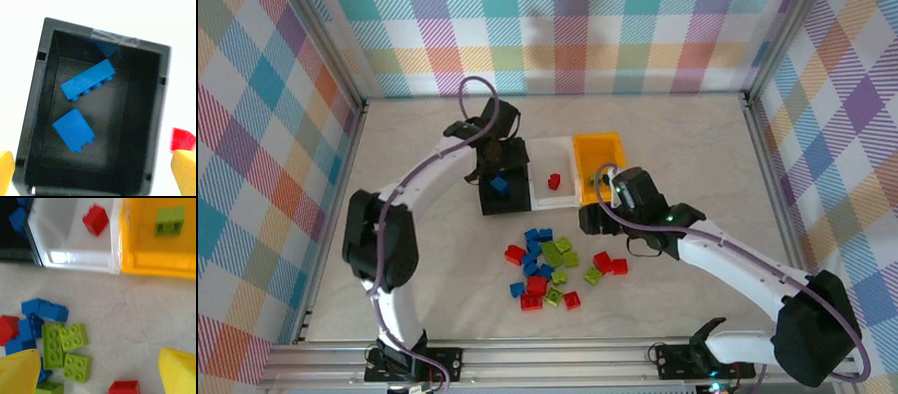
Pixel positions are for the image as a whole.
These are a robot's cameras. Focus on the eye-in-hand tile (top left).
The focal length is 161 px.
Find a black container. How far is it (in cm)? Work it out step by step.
Location: (33, 110)
Opposite edges: (27, 105), (159, 130)
Size in pixels = √((159 - 27)² + (130 - 105)²) = 134 px
True size ≈ 11.8 cm
Distance from the camera = focal length × true size / size in pixels = 161 × 11.8 / 134 = 14.2 cm
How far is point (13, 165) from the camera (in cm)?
9.5
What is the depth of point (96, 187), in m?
0.173
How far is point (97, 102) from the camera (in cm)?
21.8
